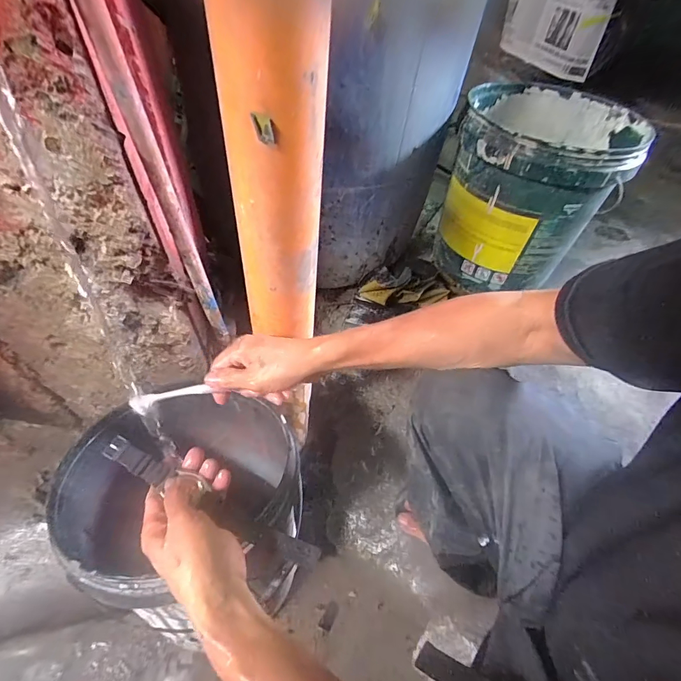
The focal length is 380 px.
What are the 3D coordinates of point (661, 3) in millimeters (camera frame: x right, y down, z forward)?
(871, -914, 1033)

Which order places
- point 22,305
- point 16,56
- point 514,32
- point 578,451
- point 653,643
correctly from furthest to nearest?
point 514,32, point 22,305, point 578,451, point 16,56, point 653,643

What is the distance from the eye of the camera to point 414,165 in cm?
64.6

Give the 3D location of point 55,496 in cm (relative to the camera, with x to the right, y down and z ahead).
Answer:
(-35.5, 19.4, 47.5)

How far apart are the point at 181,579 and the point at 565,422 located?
1.265ft

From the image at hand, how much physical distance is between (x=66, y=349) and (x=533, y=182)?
28.94 inches

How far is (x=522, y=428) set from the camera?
36.8cm

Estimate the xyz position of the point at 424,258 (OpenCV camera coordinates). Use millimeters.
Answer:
(200, -194, 903)

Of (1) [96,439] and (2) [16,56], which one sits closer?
(2) [16,56]

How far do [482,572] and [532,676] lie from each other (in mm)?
182

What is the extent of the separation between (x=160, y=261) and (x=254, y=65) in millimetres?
307

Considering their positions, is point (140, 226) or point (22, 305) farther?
point (22, 305)

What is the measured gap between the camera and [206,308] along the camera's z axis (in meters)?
0.574

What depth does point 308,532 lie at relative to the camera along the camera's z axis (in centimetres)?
70.8

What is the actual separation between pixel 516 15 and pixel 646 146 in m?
1.318

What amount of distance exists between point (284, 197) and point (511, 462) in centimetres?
32.1

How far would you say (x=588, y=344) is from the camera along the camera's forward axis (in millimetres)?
307

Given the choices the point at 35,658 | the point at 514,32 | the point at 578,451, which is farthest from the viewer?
the point at 514,32

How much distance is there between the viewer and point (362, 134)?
54.6 centimetres

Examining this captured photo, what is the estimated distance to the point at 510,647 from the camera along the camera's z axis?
326mm

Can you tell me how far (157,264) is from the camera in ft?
1.590

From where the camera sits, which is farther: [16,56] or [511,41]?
[511,41]

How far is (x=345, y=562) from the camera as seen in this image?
69.1cm
